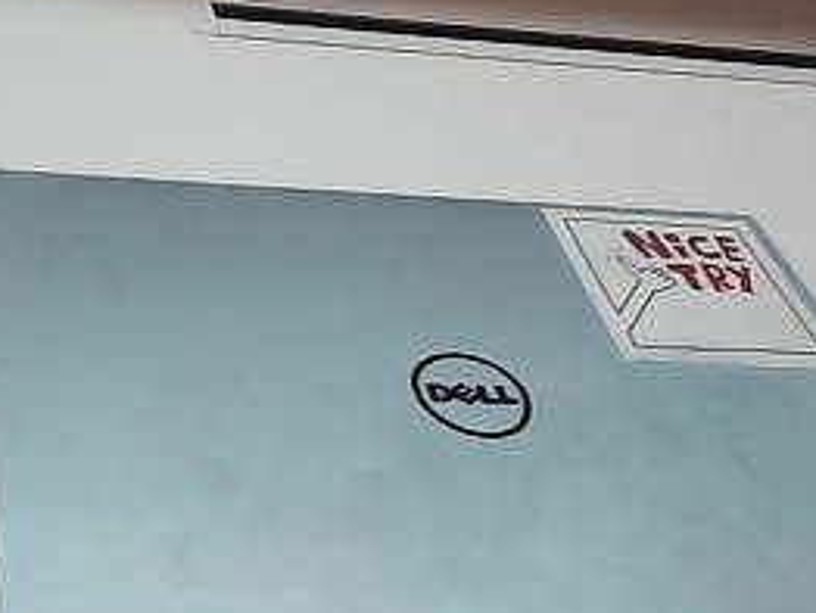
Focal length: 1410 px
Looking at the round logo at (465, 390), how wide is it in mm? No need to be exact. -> 40 millimetres
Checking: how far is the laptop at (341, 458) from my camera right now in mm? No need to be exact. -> 433 millimetres
